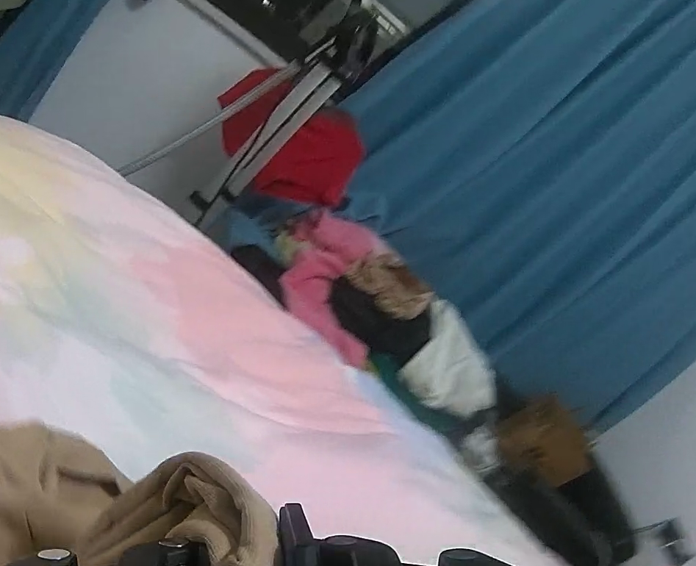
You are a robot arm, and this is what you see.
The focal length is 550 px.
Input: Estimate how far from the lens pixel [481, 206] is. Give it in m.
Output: 1.74 metres
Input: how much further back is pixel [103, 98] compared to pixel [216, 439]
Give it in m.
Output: 1.11 metres
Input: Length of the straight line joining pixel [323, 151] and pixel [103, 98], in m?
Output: 0.76 metres
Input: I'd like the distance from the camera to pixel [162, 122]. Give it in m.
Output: 1.57 metres
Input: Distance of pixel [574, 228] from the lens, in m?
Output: 1.76 metres
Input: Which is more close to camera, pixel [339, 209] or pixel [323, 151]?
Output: Pixel [323, 151]
